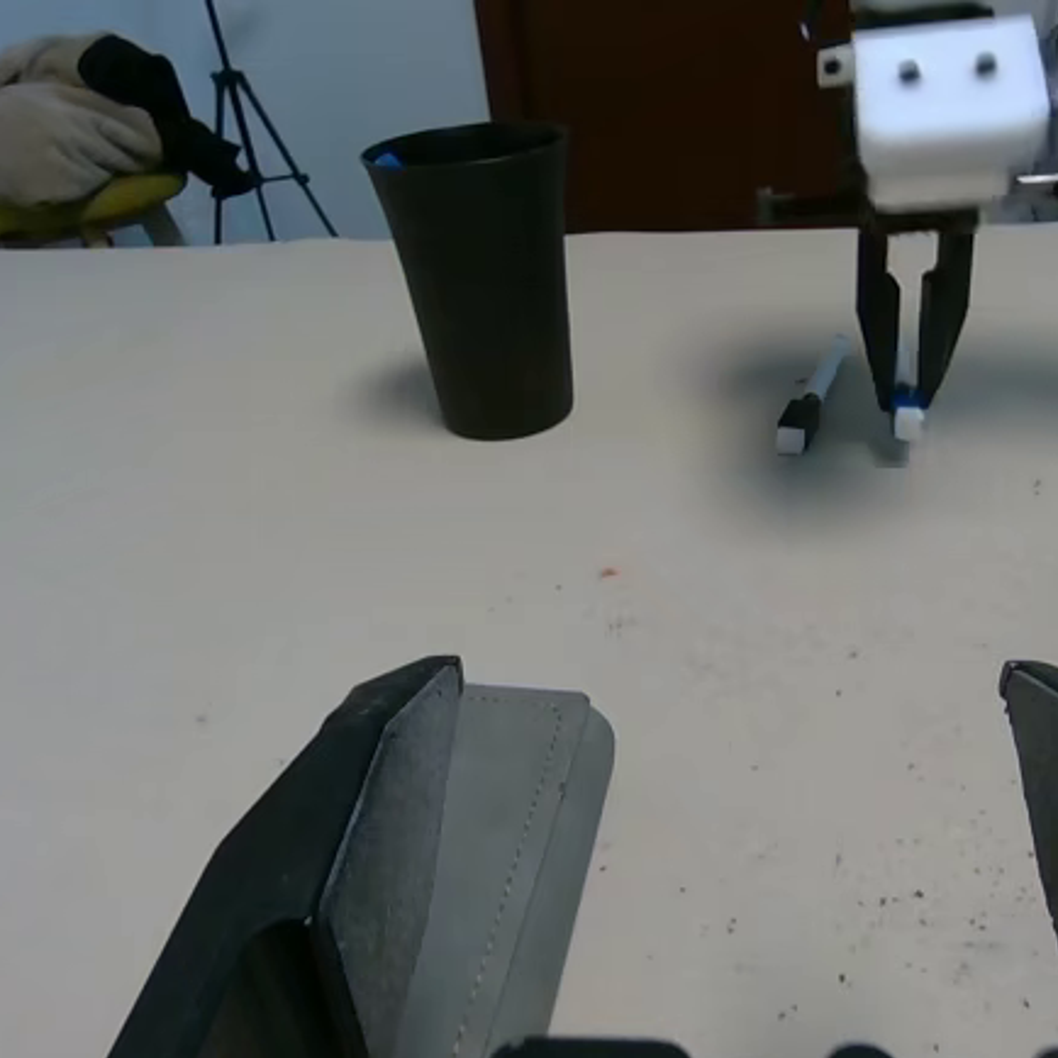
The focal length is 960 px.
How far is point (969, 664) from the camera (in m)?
0.270
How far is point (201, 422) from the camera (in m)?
0.454
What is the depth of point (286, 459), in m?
0.415
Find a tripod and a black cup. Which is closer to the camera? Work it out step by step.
Tripod: at (232, 84), depth ≈ 192.8 cm
Black cup: at (471, 196), depth ≈ 34.3 cm
Depths: 34.3 < 192.8
Closer to the camera: black cup
